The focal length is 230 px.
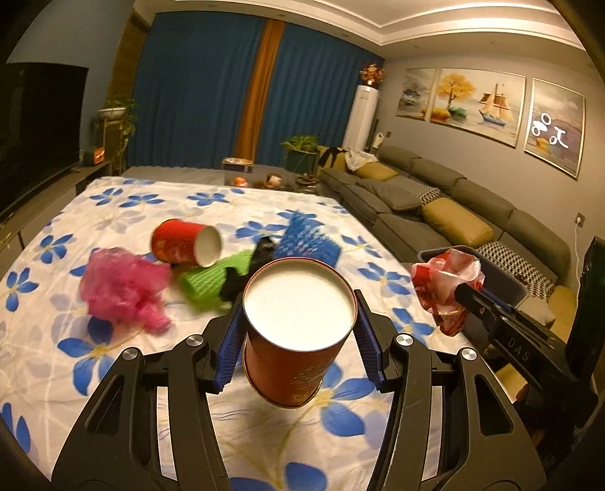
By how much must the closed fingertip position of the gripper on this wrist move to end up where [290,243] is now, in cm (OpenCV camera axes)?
(-1.0, -3.2, 11.5)

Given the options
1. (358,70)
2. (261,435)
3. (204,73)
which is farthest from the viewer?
(358,70)

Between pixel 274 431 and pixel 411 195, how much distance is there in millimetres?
2111

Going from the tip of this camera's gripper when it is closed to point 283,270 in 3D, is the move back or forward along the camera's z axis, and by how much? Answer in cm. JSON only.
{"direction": "back", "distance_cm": 2.1}

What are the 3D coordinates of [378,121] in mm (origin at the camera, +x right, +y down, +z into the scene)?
(1244, -1902, 3176)

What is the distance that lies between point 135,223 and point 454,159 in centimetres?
265.7

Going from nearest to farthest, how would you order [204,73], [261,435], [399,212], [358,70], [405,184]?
[261,435] → [399,212] → [405,184] → [204,73] → [358,70]

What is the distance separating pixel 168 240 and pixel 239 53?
3.381m

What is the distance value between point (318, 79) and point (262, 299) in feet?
12.010

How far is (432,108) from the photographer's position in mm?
2135

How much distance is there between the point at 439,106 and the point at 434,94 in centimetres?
21.6

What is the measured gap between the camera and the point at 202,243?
10.26 inches

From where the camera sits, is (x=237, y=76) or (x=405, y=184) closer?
(x=405, y=184)

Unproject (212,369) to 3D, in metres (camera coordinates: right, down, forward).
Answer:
(-0.029, 0.043, 0.064)

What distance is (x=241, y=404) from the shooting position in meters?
0.162

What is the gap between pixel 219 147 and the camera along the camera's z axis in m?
2.971

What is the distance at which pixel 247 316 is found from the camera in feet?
0.292

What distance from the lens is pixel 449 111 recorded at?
190.6 cm

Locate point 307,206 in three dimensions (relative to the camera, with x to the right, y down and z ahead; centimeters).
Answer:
(2.1, -9.6, 63.5)

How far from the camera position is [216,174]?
2885 millimetres

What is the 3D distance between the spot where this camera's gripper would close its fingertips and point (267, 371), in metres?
0.046

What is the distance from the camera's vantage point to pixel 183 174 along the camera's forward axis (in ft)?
8.708

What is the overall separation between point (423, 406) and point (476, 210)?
2.148 meters

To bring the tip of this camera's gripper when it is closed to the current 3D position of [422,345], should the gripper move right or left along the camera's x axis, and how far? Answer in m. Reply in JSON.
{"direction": "right", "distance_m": 0.044}

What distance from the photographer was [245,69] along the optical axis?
247.8 centimetres

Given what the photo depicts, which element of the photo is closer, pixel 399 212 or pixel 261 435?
pixel 261 435

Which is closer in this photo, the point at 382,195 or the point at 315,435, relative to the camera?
the point at 315,435
